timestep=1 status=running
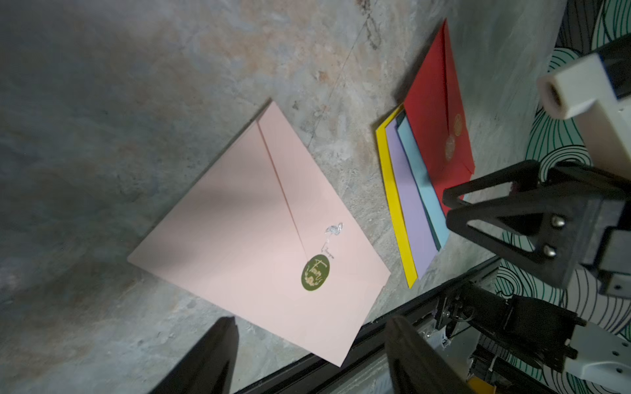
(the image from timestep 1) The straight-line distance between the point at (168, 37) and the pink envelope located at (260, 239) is 11 cm.
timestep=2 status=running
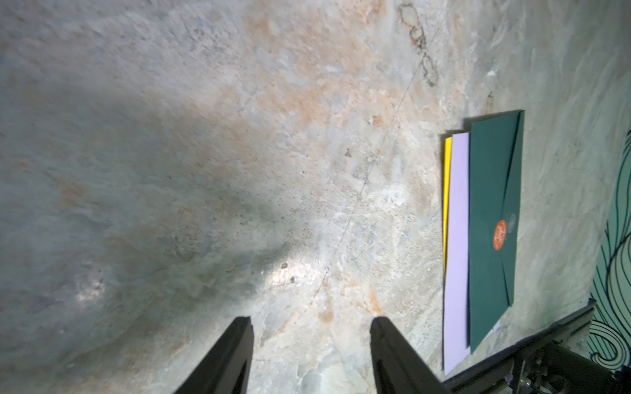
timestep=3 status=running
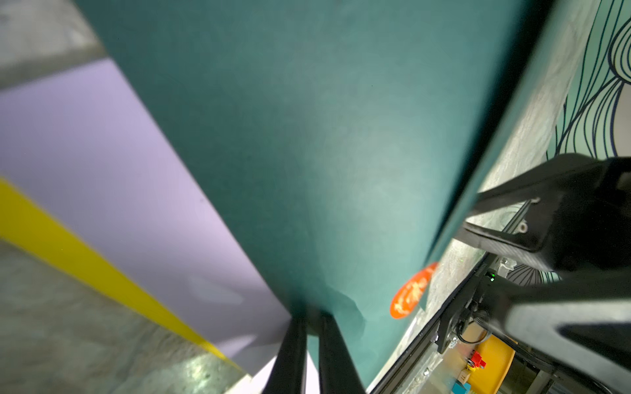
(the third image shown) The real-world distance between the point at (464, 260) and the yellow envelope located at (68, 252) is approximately 31 cm.
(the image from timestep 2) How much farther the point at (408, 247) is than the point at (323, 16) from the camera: 6 cm.
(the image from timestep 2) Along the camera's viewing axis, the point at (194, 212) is 10 cm out.
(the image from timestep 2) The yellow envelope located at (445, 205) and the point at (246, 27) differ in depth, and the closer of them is the point at (246, 27).
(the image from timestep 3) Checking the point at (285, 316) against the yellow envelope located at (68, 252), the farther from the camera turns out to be the point at (285, 316).
